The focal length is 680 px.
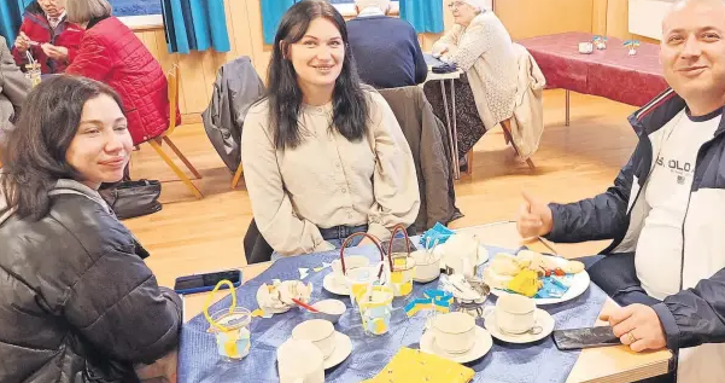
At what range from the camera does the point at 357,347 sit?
1.33m

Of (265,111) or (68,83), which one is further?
(265,111)

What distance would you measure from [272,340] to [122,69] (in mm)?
2950

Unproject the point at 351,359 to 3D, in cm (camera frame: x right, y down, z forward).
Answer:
(-2, 32, 128)

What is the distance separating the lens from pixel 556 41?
484cm

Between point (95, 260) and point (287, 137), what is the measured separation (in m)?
0.77

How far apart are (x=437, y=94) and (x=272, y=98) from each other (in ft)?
7.03

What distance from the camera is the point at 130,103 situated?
3975 millimetres

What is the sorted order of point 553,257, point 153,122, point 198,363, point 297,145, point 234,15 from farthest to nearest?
point 234,15 → point 153,122 → point 297,145 → point 553,257 → point 198,363

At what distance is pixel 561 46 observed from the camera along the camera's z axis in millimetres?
4653

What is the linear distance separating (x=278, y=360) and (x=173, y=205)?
10.1ft

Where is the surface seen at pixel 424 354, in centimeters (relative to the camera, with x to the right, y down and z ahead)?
(11, 30, 125)

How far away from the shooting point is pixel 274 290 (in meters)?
1.49

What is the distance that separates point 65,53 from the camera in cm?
445

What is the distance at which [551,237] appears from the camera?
1765 mm

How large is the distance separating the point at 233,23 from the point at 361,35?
2.49 meters

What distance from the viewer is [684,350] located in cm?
128

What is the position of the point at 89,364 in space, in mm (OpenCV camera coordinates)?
(-557, 353, 1414)

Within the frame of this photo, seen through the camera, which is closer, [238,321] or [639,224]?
[238,321]

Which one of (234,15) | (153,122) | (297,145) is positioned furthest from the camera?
(234,15)

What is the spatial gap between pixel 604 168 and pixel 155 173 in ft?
9.84

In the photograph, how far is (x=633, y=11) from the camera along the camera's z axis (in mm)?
6102

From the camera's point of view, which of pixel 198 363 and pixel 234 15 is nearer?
pixel 198 363
